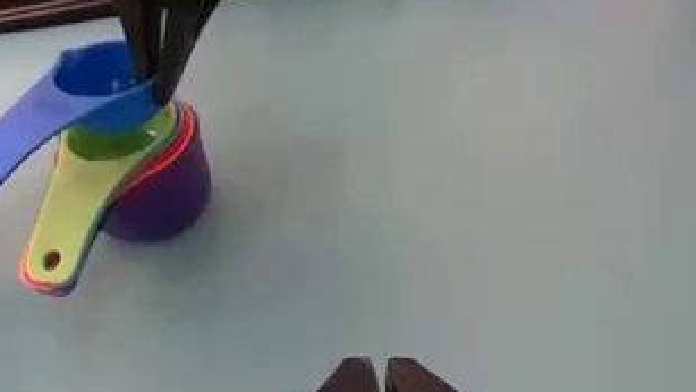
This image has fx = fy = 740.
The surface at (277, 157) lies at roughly 0.48 meters from the camera.
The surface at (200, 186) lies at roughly 0.44 meters from the camera.
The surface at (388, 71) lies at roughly 0.53 meters from the camera.
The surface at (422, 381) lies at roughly 0.09 meters from the camera.
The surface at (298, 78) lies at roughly 0.54 meters from the camera.
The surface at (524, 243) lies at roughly 0.40 meters from the camera.
